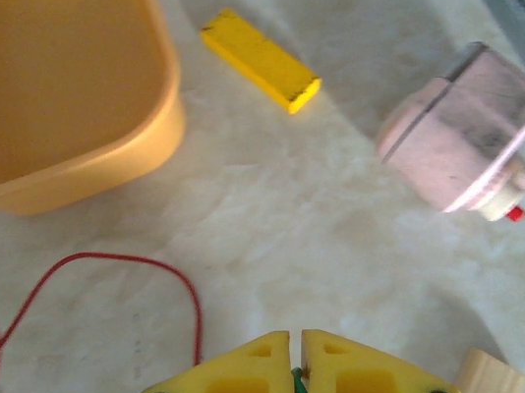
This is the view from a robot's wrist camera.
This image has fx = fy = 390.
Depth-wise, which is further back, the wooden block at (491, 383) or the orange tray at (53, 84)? orange tray
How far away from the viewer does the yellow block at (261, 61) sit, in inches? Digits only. 10.6
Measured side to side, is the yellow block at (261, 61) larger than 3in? Nope.
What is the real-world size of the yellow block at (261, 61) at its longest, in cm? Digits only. 9.3
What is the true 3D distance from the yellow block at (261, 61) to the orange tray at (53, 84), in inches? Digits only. 6.0
